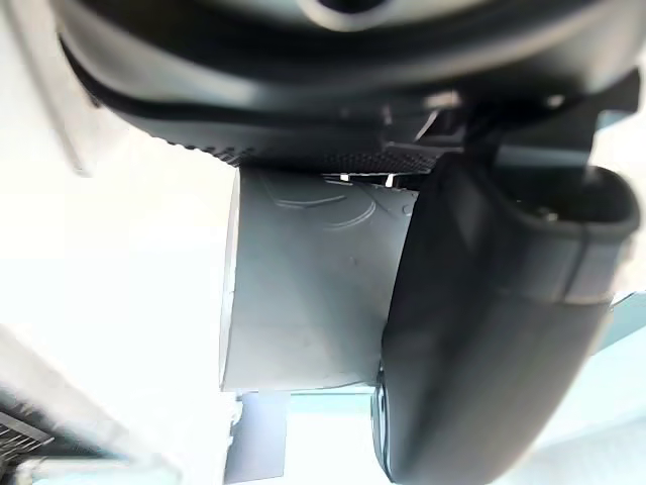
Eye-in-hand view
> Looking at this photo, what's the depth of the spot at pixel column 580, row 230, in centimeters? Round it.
I'd estimate 4 cm.
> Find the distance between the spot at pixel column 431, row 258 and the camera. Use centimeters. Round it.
I'd say 6 cm.
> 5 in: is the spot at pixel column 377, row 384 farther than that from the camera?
no
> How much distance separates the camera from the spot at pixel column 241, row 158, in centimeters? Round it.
That's 7 cm.
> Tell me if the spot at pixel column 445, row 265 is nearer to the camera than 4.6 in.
yes
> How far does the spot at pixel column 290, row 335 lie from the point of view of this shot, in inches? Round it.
That's 3 in.
